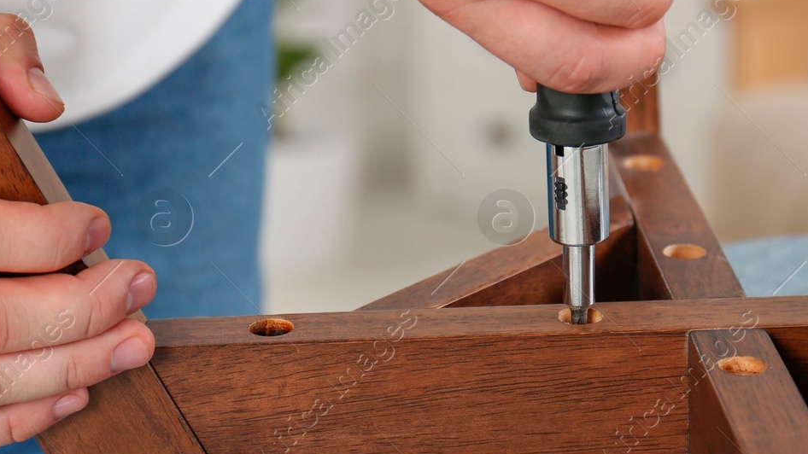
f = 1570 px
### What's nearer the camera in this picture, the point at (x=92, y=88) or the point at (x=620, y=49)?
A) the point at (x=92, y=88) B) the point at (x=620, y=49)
B) the point at (x=620, y=49)

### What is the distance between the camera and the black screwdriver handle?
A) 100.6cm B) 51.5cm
B) 51.5cm

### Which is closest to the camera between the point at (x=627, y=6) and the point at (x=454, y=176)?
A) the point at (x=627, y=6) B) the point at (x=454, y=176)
A) the point at (x=627, y=6)

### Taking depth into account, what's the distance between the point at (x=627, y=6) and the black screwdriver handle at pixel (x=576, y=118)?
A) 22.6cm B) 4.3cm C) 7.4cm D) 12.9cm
B) 4.3cm

